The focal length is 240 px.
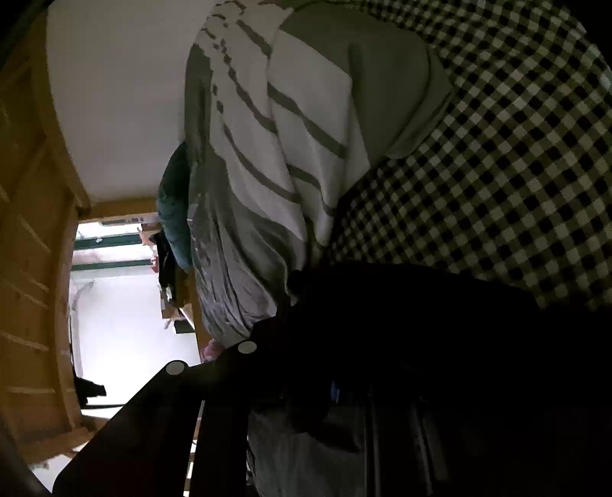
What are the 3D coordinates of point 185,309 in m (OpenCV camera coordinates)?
(-0.653, 0.321, 1.115)

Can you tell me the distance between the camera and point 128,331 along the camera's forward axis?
179.4cm

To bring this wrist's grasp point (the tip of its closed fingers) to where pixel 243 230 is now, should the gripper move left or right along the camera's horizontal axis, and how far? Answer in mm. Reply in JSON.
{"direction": "left", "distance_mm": 87}

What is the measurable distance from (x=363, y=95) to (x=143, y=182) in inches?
51.74

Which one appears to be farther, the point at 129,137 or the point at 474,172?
the point at 129,137

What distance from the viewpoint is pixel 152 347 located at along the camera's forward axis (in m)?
1.85

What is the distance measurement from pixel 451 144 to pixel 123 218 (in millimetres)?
1566

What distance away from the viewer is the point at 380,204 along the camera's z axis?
0.21 metres

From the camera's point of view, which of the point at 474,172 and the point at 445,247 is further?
the point at 445,247

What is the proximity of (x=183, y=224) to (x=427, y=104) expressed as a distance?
87.9 cm

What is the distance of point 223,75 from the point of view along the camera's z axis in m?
0.25

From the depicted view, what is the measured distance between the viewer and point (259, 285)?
385 mm

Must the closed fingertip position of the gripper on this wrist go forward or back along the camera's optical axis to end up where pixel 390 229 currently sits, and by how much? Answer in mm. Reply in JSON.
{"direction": "forward", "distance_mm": 70}

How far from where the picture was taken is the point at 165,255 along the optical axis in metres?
1.14

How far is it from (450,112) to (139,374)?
8.942ft

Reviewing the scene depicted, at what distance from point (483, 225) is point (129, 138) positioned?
1221 millimetres

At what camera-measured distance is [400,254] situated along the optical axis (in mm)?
191

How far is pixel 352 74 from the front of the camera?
0.429 ft

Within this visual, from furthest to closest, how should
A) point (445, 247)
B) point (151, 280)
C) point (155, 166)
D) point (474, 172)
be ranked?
point (151, 280) > point (155, 166) > point (445, 247) > point (474, 172)

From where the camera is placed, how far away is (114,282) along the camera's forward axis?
1.90 metres

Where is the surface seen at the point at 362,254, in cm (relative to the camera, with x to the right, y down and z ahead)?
(5.6, 0.5, 23.5)

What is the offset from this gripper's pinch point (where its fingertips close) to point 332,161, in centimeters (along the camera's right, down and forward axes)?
(1.9, -10.9, 5.5)

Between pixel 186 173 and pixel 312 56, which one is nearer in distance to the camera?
pixel 312 56

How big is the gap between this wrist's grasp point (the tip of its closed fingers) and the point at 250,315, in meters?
0.43

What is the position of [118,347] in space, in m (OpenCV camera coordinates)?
(-1.927, 0.998, 1.674)

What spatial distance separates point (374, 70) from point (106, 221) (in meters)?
1.57

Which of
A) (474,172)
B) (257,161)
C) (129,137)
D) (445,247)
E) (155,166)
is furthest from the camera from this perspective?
(155,166)
